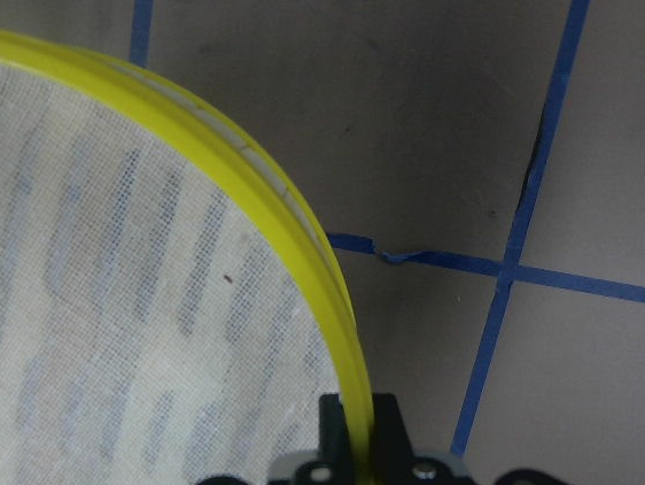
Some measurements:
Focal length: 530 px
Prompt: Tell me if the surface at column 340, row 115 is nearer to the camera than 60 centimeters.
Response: Yes

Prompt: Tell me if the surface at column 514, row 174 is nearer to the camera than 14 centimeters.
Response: No

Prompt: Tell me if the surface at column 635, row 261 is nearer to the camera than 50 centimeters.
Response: Yes

